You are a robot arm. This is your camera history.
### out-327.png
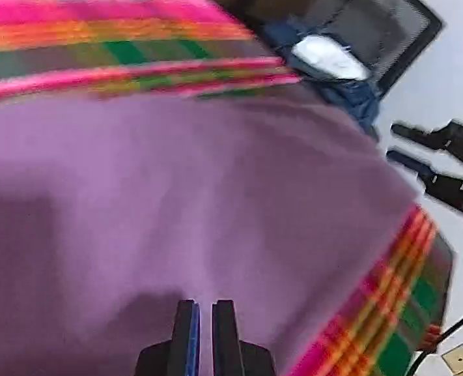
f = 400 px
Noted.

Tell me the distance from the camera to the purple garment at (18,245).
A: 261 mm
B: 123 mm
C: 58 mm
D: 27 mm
B
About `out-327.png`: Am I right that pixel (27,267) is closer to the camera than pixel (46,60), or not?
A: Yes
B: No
A
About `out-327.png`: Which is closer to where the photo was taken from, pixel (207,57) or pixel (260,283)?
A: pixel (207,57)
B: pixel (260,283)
B
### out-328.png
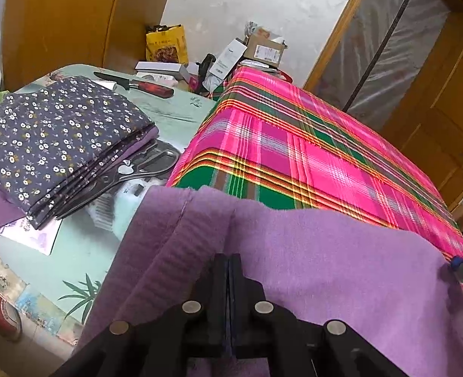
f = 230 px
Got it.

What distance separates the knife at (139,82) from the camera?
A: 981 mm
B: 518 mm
B
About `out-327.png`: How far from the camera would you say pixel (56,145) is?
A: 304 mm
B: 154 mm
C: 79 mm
B
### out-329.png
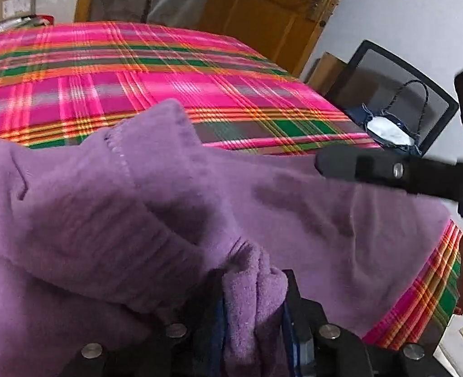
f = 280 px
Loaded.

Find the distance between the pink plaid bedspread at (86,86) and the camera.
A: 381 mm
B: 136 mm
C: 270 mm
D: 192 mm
C
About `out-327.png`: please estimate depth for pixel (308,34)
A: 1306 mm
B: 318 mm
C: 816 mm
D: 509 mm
C
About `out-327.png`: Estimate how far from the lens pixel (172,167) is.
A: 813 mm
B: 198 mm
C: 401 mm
B
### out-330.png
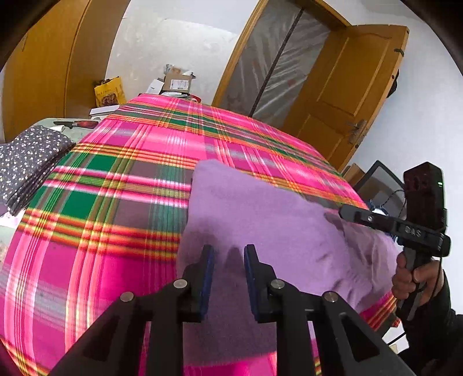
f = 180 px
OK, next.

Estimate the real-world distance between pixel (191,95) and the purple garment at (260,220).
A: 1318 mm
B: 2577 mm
A
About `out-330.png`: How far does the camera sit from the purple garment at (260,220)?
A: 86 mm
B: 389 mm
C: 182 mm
C
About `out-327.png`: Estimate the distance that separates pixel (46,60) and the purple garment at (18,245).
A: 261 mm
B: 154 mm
B
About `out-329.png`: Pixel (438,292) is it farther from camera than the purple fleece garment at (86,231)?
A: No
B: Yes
B
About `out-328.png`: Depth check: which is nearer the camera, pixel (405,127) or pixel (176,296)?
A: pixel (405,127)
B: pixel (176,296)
B
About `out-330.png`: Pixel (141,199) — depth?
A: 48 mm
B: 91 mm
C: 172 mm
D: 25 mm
C
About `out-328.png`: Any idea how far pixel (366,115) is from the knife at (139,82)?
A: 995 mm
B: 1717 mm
B
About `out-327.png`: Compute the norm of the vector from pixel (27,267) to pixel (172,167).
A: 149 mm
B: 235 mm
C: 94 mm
C
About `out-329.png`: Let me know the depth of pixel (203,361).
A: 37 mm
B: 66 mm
B
